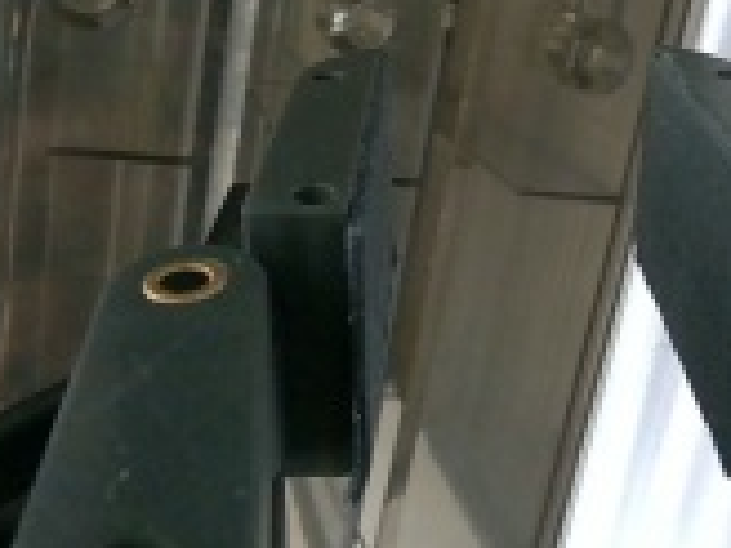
The box at [180, 86] is how far from the camera?
[A] 12.7 cm
[B] 20.3 cm
[C] 8.0 cm
A
How far is the surface at [180, 2] beyond the surface at [242, 389] as seen from the camera?
[A] 3.8 cm
[B] 5.7 cm
[C] 2.6 cm
B
The surface at [523, 260] — depth?
[A] 9.3 cm
[B] 15.2 cm
B
From the camera, how far is the surface at [15, 2]?
[A] 8.2 cm
[B] 4.1 cm
[C] 11.7 cm
[D] 5.8 cm
C
Need to know the nearer one: the surface at [488, 345] or the surface at [100, 233].
[A] the surface at [100, 233]
[B] the surface at [488, 345]
A
How far do you reckon the box at [180, 86] is from the surface at [242, 389]?
[A] 7.2 cm
[B] 11.6 cm
[C] 18.8 cm
A
camera to the surface at [501, 421] distance pls
[A] 46.0 cm
[B] 27.4 cm
[C] 16.3 cm
[D] 77.3 cm
C
